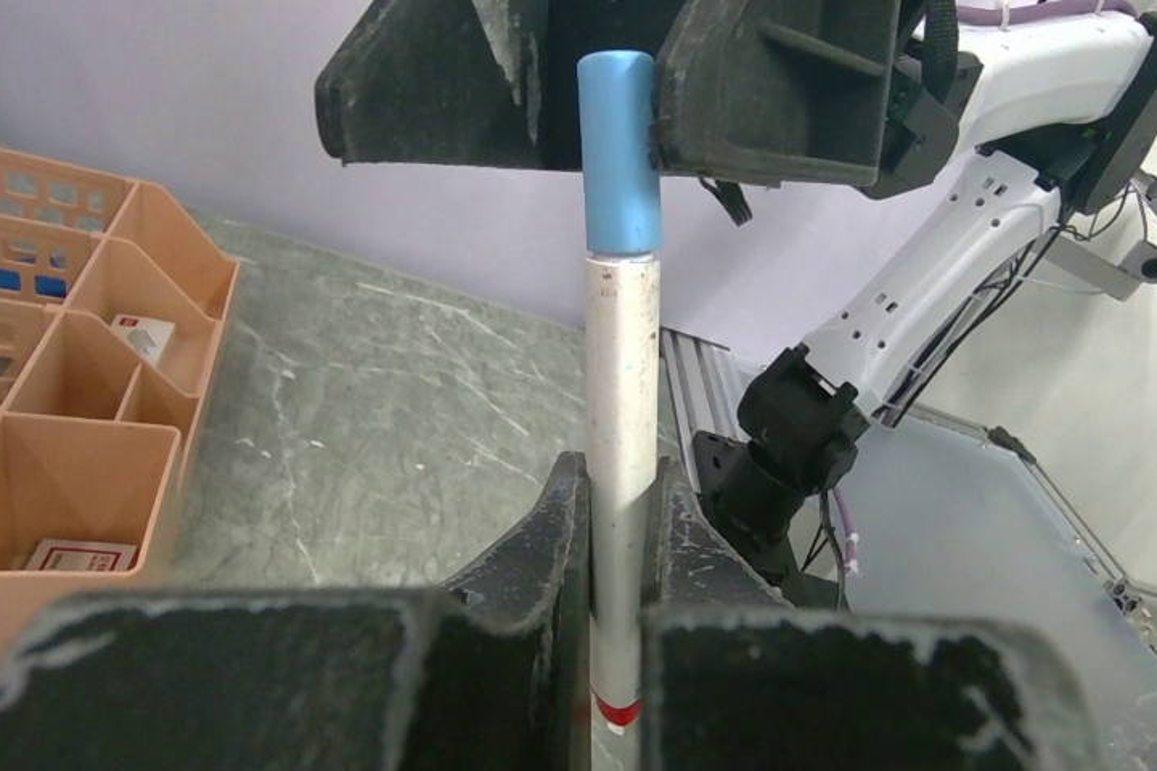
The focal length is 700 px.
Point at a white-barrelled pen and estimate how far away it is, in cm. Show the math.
Pixel: (621, 386)
Opposite edges: (587, 390), (658, 389)
Apparent size = √((658 − 587)² + (390 − 389)²) = 71 px
Physical size ≈ 1.2 cm
Distance from the camera = focal length × physical size / apparent size = 700 × 1.2 / 71 = 11.8 cm
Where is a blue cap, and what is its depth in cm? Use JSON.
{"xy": [619, 155], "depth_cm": 10.5}
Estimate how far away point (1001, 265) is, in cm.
48.0
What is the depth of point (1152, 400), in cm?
123.0
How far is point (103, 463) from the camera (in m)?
0.311
